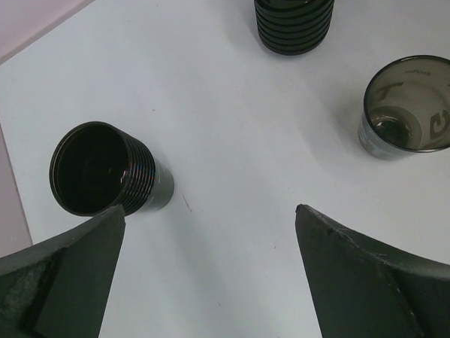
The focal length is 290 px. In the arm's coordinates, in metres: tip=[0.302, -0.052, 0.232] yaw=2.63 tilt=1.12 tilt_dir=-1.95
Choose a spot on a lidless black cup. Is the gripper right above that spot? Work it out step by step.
Lidless black cup: pixel (294, 22)
Spot straight below the gripper: (259, 230)
Gap right in the image: about 0.056 m
Gap up in the image: about 0.217 m
Image right, in the arm's axes = (cos(yaw), sin(yaw)) = (cos(2.63), sin(2.63)) = (-0.872, 0.490)
Image up, in the arm's axes = (-sin(yaw), cos(yaw)) = (-0.490, -0.872)
Move = gap right * image right + gap up * image up = 0.056 * (-0.872, 0.490) + 0.217 * (-0.490, -0.872) = (-0.155, -0.162) m
Target = tip + move = (0.302, -0.052) + (-0.155, -0.162) = (0.147, -0.214) m
Distance to move = sqrt((-0.155)^2 + (-0.162)^2) = 0.224 m
Lined up (within 0.02 m)? 0.224 >= 0.02, so no
